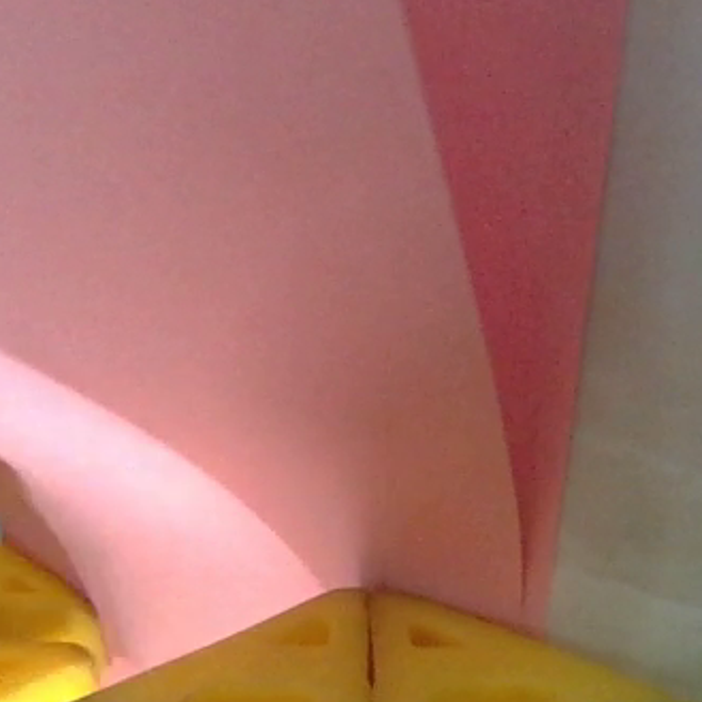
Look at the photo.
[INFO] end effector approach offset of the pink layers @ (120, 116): 1.7 cm
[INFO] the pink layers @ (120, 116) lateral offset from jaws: 2.6 cm left
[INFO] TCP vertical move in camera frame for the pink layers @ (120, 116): Up
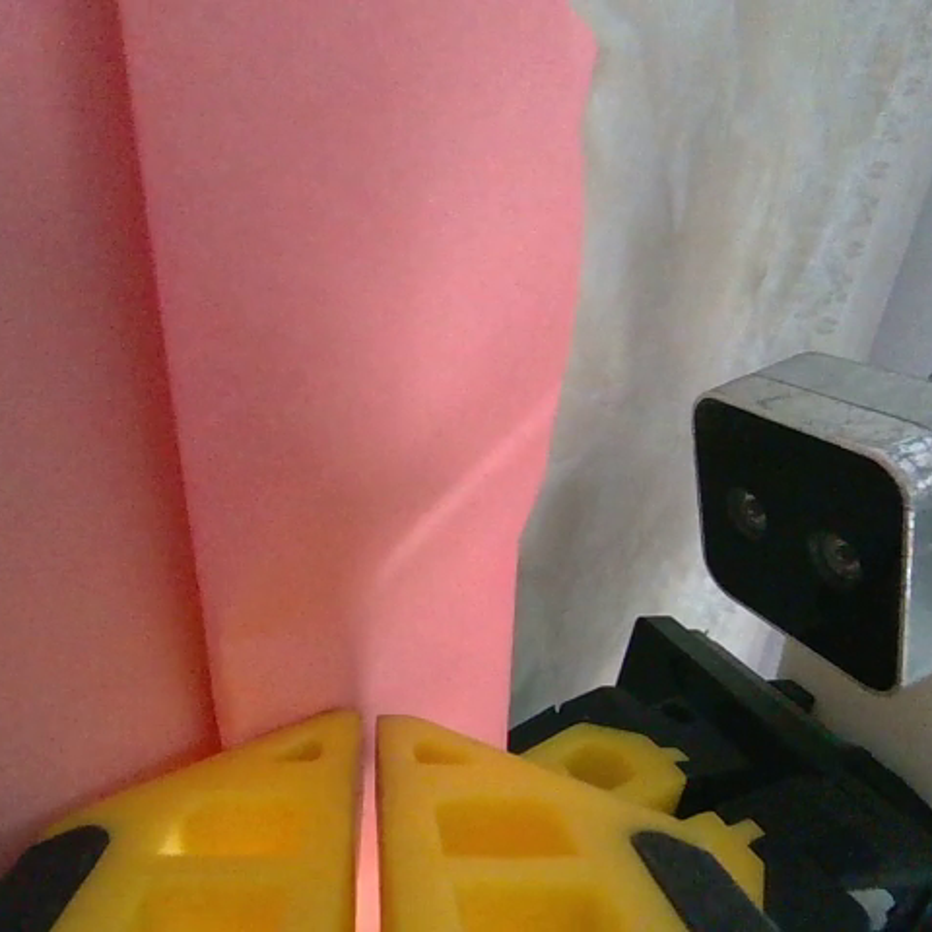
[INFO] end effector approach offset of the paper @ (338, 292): 1.4 cm
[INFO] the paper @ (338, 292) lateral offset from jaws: 0.3 cm left
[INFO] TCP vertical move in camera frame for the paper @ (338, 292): Up
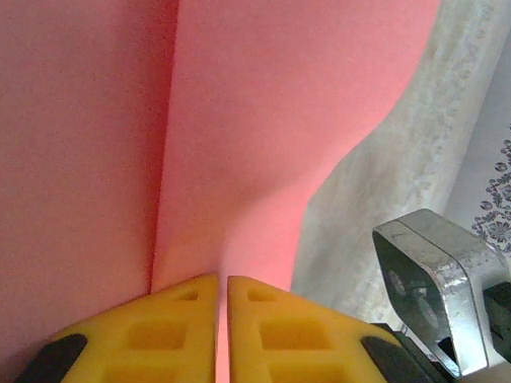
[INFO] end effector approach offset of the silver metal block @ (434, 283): 2.0 cm
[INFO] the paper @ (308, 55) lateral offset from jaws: 2.2 cm right
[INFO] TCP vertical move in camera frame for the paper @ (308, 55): Up
